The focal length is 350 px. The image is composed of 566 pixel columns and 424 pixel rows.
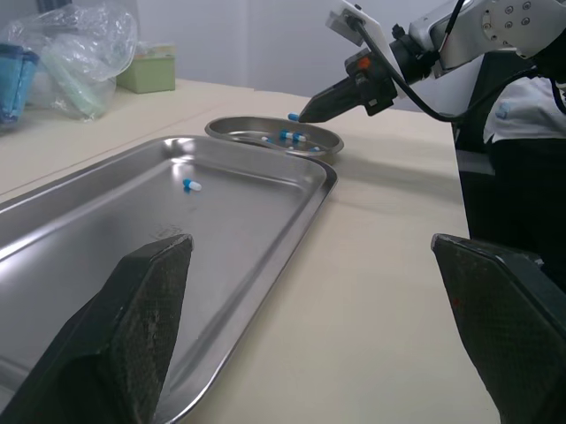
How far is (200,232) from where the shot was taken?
0.282 metres

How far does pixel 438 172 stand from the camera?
1.350ft

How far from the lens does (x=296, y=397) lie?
0.166 m

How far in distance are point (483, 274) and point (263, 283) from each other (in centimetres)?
14.3

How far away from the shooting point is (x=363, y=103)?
0.371 meters

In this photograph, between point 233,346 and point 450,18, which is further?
point 450,18

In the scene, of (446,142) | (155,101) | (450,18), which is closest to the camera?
(450,18)

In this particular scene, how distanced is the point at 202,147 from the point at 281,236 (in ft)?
0.595

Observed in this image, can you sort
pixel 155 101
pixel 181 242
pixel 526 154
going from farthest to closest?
pixel 526 154 > pixel 155 101 > pixel 181 242

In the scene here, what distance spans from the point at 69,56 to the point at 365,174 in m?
0.485

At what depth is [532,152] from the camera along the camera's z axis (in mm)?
879

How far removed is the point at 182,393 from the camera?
139mm

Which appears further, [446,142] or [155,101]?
[155,101]

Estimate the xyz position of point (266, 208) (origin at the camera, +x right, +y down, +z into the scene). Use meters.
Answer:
(-0.016, -0.005, 0.321)

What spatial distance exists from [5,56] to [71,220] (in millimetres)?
313

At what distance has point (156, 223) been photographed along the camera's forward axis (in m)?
0.289

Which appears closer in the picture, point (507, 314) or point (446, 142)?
point (507, 314)

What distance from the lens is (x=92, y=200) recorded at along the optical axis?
31.4 cm

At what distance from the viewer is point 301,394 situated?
0.168 meters

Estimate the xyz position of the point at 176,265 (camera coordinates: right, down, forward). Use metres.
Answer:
(-0.027, 0.013, 0.088)

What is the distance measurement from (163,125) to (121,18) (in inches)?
10.84

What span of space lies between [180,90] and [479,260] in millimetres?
747

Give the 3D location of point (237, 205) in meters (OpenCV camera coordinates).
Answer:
(-0.044, -0.008, 0.324)
